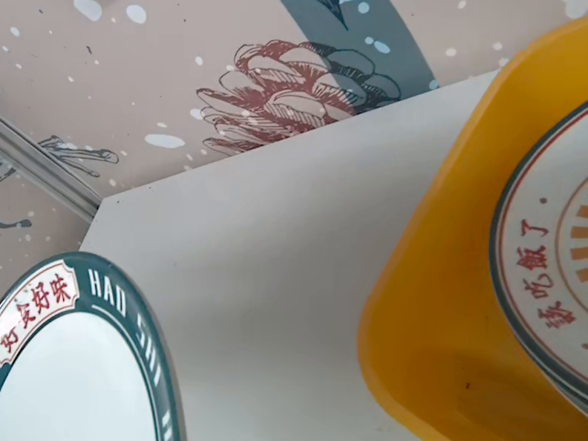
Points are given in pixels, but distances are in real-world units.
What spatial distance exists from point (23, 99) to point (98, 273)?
62.6 cm

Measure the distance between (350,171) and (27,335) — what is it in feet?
1.092

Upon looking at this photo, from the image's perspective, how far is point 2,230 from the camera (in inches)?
29.85

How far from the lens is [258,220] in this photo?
53.1 centimetres

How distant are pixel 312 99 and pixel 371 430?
329 millimetres

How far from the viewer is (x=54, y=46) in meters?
0.585

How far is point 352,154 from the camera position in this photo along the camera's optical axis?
49.9 cm

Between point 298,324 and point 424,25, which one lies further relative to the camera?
point 424,25

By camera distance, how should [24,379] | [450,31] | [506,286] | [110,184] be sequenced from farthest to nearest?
[110,184] > [450,31] > [506,286] > [24,379]

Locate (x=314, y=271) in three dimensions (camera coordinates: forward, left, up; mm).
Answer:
(446, -14, -41)

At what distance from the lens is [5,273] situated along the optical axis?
75.4 centimetres

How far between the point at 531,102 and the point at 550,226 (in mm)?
90

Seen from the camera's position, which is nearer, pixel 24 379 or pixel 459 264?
pixel 24 379

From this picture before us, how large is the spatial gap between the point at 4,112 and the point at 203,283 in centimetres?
47.0

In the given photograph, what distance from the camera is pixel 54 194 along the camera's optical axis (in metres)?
0.830

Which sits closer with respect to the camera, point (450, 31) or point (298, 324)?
point (298, 324)

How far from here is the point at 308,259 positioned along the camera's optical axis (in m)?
0.457

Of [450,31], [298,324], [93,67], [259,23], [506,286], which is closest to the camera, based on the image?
[506,286]

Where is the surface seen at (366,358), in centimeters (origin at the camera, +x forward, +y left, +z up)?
(28.6, -3.7, -7.0)

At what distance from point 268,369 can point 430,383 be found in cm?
14.7

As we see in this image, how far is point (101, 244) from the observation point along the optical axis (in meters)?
0.748

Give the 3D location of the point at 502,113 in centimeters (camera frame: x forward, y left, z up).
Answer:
(33.9, -12.5, 6.3)

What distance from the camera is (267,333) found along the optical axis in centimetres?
44.0
